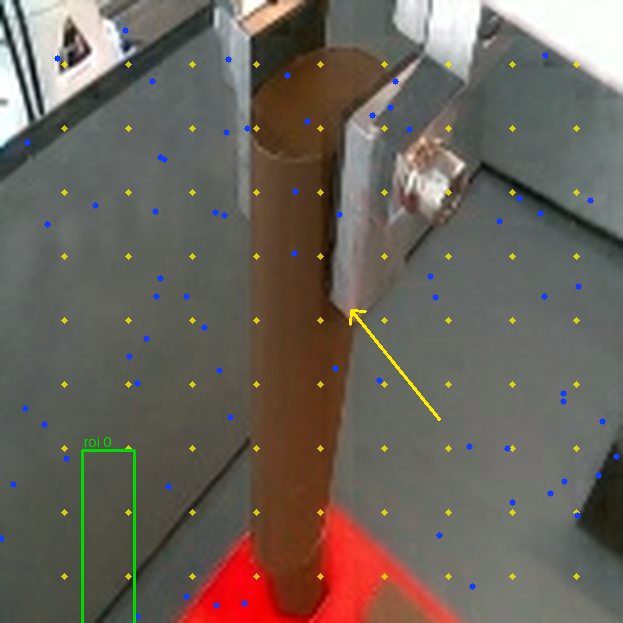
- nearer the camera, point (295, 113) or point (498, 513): point (295, 113)
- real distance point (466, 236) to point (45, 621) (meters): 0.430
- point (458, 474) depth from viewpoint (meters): 0.457
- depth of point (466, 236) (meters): 0.593
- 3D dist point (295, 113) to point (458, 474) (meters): 0.363
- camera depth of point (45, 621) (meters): 0.371
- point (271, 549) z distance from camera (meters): 0.229
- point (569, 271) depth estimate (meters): 0.568
